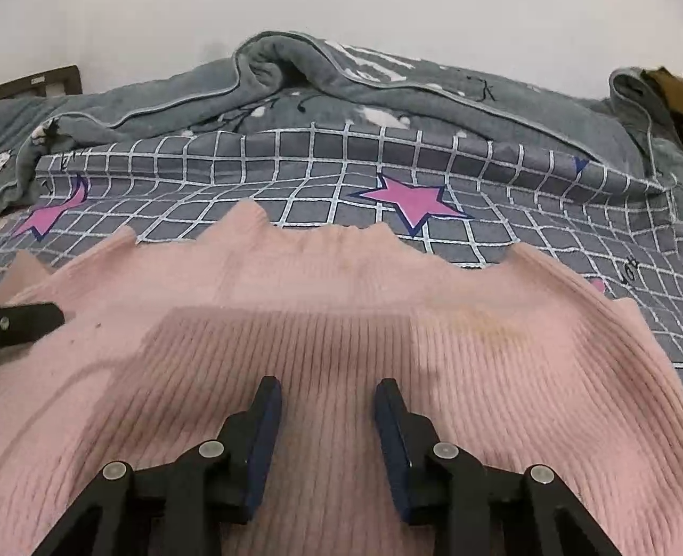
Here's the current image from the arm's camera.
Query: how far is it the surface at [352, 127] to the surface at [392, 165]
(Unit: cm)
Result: approx. 7 cm
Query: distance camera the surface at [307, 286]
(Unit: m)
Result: approx. 0.17 m
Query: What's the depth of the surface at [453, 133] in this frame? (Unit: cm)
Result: approx. 38 cm
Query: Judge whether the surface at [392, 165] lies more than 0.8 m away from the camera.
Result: nope
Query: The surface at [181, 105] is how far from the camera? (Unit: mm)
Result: approx. 397 mm
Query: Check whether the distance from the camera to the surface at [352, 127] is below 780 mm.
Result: yep
